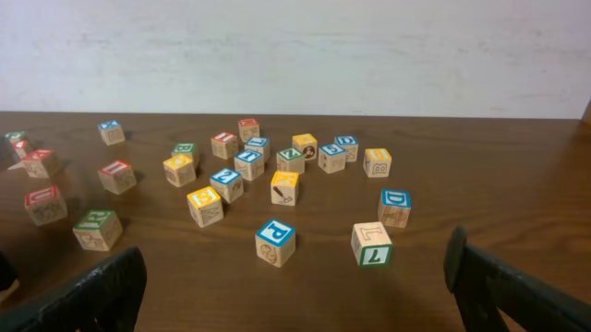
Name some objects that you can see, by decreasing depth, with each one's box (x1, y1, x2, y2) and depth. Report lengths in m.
1. wooden alphabet block: [238, 118, 260, 142], 0.503 m
2. wooden alphabet block: [98, 120, 126, 146], 0.501 m
3. wooden alphabet block: [211, 132, 238, 160], 0.452 m
4. wooden alphabet block: [292, 134, 318, 160], 0.446 m
5. wooden alphabet block: [335, 136, 358, 162], 0.444 m
6. wooden alphabet block: [245, 137, 271, 162], 0.439 m
7. wooden alphabet block: [319, 144, 346, 173], 0.420 m
8. wooden alphabet block: [363, 148, 392, 177], 0.410 m
9. wooden alphabet block: [22, 149, 61, 178], 0.410 m
10. wooden alphabet block: [235, 149, 264, 181], 0.401 m
11. wooden alphabet block: [163, 154, 196, 187], 0.393 m
12. wooden alphabet block: [98, 160, 137, 195], 0.382 m
13. wooden alphabet block: [210, 168, 244, 203], 0.362 m
14. wooden alphabet block: [271, 171, 299, 206], 0.357 m
15. wooden alphabet block: [25, 185, 67, 226], 0.336 m
16. wooden alphabet block: [187, 186, 223, 228], 0.327 m
17. wooden alphabet block: [378, 189, 412, 228], 0.325 m
18. wooden alphabet block: [73, 209, 123, 251], 0.296 m
19. wooden alphabet block: [255, 219, 296, 267], 0.281 m
20. wooden alphabet block: [351, 221, 392, 267], 0.279 m

